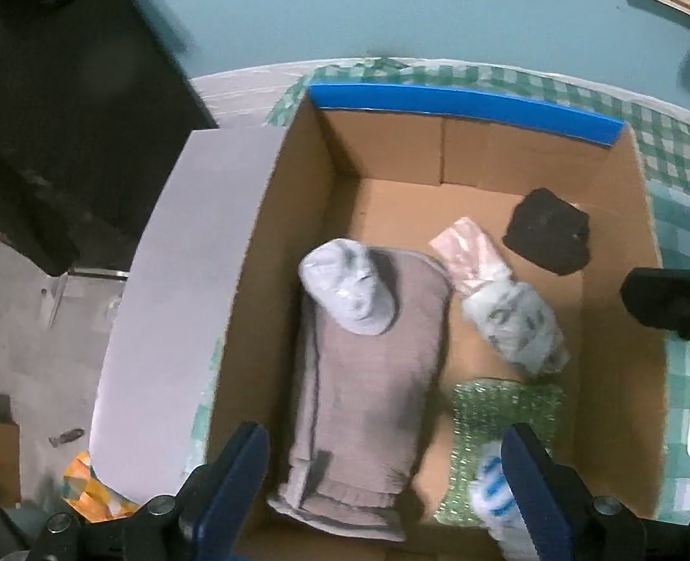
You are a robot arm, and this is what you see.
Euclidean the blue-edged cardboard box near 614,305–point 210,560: 25.7 cm
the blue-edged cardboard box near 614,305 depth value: 20.9 cm
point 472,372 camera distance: 26.6 cm
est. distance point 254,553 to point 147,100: 94.1 cm
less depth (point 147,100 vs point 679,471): point 679,471
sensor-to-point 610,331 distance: 20.9 cm
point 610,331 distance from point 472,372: 10.5 cm
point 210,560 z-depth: 6.5 cm
